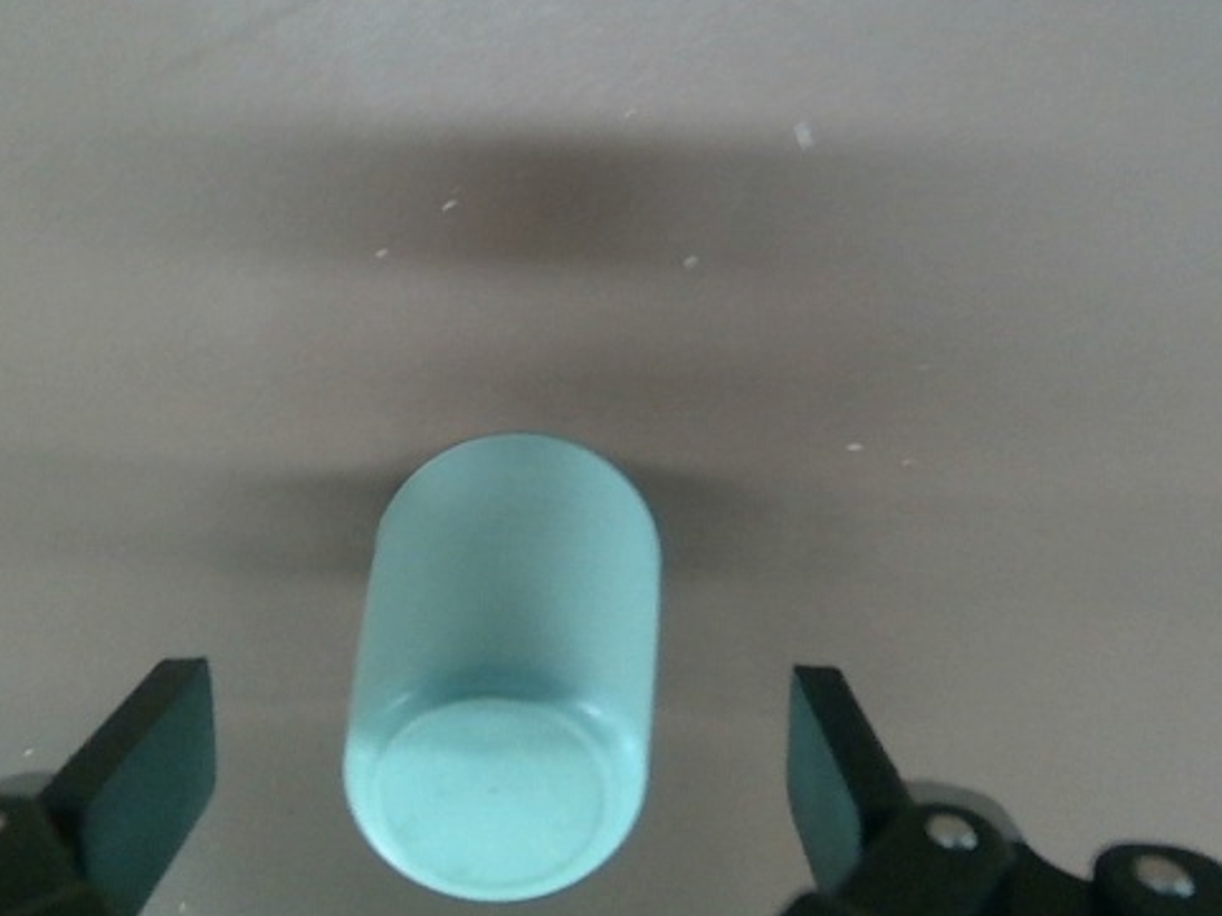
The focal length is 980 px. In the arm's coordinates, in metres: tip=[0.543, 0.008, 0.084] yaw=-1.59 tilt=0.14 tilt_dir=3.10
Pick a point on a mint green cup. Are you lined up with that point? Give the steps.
Mint green cup: pixel (509, 626)
Where the gripper would land: (514, 652)
Gap right in the image ≈ -0.001 m
Gap up in the image ≈ 0.001 m
Image right, in the arm's axes = (cos(yaw), sin(yaw)) = (cos(-1.59), sin(-1.59)) = (-0.019, -1.000)
Image up, in the arm's axes = (-sin(yaw), cos(yaw)) = (1.000, -0.019)
Move = gap right × image right + gap up × image up = -0.001 × (-0.019, -1.000) + 0.001 × (1.000, -0.019) = (0.001, 0.001) m
New position = tip + move = (0.543, 0.008) + (0.001, 0.001) = (0.544, 0.009) m
Length of the move = √(0.001² + 0.001²) = 0.001 m
Lined up (within 0.02 m)? 0.001 < 0.02, so yes
